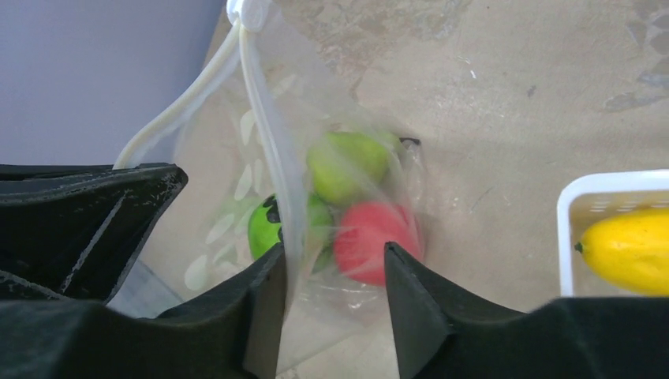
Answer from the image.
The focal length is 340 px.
Q: which way should the gripper go, right or left, to line up with the red fruit at (377, 223)?
A: right
Q: gripper too close to the yellow fruit at (623, 245). which way should it move sideways, left or right?
A: left
